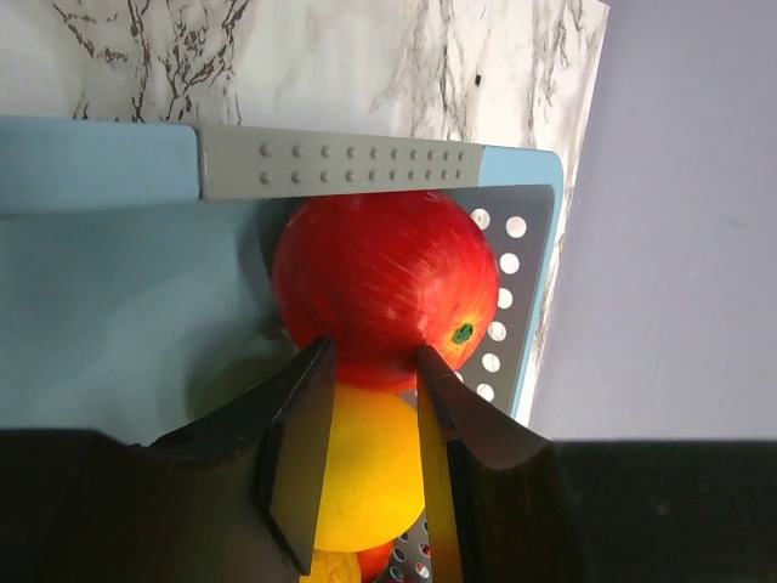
The straight-line distance between the gripper tips and the smooth yellow plastic lemon @ (373,480) is 4.3 centimetres.
The red apple @ (386,273) is located 2.9 centimetres from the end effector's fingertips.
